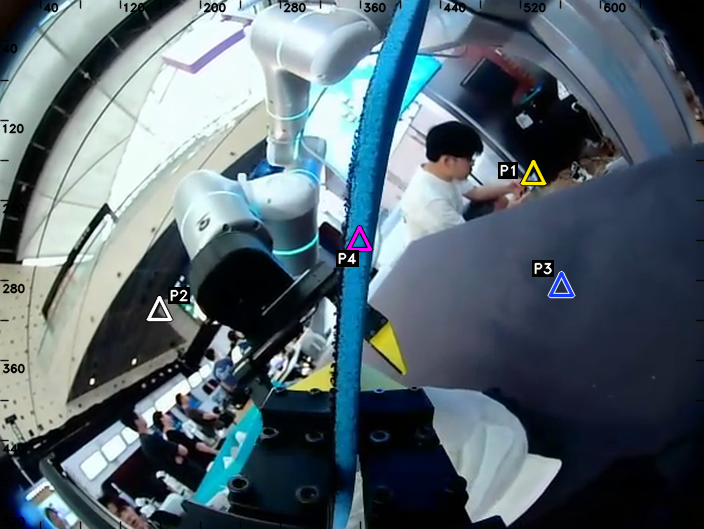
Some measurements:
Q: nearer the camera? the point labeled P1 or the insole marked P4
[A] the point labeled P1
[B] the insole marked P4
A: B
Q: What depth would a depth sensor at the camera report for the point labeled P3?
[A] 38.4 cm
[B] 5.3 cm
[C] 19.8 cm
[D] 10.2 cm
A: C
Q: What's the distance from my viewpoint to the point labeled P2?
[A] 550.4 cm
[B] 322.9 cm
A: A
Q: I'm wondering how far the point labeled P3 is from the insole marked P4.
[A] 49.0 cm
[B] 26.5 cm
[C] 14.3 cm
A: B
